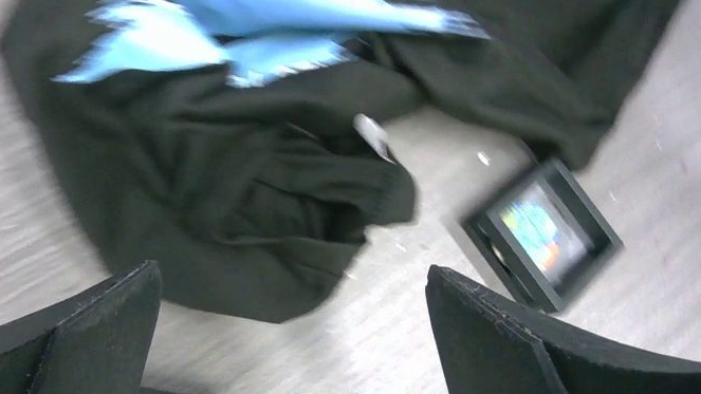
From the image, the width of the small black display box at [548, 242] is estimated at 2.9 inches.
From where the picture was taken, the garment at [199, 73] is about 7.5 inches away.
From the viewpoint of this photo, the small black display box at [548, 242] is 11.0 inches away.
